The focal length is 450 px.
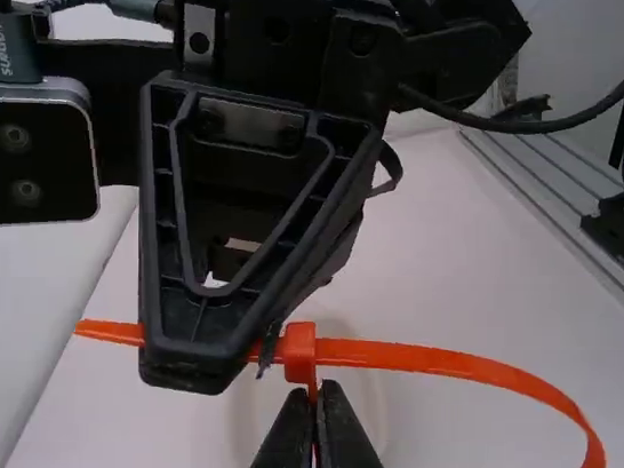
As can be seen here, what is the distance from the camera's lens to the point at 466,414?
0.40 metres

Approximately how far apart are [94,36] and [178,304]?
86.5 cm

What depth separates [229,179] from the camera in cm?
12.2

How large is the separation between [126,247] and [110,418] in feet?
1.26

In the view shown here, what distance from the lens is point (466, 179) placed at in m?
0.75

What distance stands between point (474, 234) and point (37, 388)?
1.967 ft

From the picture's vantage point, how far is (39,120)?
0.429 feet

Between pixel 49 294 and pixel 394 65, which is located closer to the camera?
pixel 394 65

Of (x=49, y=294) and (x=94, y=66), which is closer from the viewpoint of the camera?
(x=94, y=66)

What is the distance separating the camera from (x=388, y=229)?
0.67 metres

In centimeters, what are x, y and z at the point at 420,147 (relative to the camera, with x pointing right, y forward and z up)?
(21.4, 88.9, 17.2)

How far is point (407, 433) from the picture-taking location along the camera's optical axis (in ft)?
1.30

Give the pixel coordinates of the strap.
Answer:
(452, 364)

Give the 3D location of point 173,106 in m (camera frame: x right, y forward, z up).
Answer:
(-0.037, 0.119, 0.034)

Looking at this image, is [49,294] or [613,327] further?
[49,294]

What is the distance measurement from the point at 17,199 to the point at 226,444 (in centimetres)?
35.2

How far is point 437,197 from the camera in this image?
2.353 feet

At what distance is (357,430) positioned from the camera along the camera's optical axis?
0.230 feet
